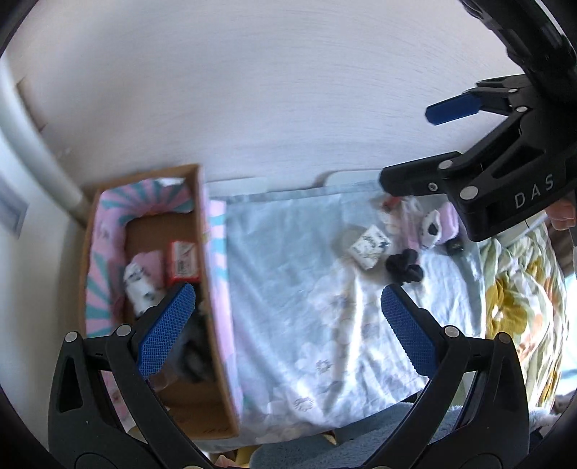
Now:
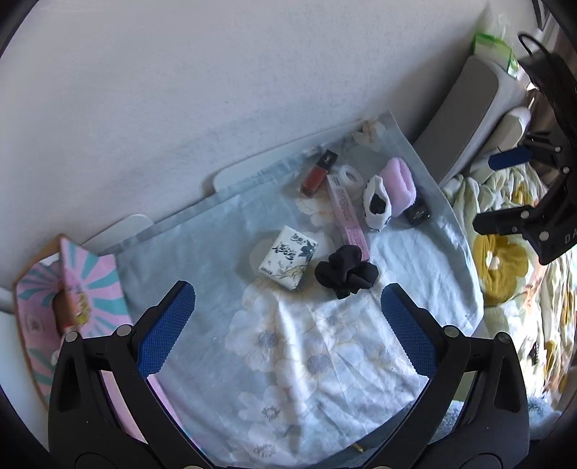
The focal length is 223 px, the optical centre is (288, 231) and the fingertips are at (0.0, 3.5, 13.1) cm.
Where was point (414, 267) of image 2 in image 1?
[445, 283]
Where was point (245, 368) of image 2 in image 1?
[317, 321]
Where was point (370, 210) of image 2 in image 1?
[428, 231]
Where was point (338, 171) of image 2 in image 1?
[409, 200]
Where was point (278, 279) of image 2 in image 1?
[362, 258]
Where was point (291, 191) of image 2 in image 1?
[376, 204]
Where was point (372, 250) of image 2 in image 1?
[421, 261]
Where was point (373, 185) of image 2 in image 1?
[432, 216]
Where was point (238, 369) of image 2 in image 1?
[311, 321]
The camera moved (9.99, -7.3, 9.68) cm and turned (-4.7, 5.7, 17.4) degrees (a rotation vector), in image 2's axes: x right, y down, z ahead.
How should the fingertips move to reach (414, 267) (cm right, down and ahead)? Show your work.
Same point in image 1: (445, 283)
Lens distortion: too large to triangulate
Depth by eye: about 29.6 cm
Right of the camera: about 19.3 cm
Down from the camera: about 5.5 cm
Offset = (right, down, depth) - fingertips = (19.3, 5.5, 29.6) - (0.0, 3.5, 13.1) = (19.3, 2.0, 16.5) cm
Between the fingers? no
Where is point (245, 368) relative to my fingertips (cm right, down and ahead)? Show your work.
Same point in image 1: (317, 321)
Lens distortion: too large to triangulate
Depth by eye: about 23.2 cm
Right of the camera: about -5.2 cm
Down from the camera: about 16.8 cm
Offset = (right, down, depth) - fingertips = (-5.2, 16.8, 23.2) - (0.0, 3.5, 13.1) = (-5.2, 13.3, 10.1) cm
Between the fingers? no
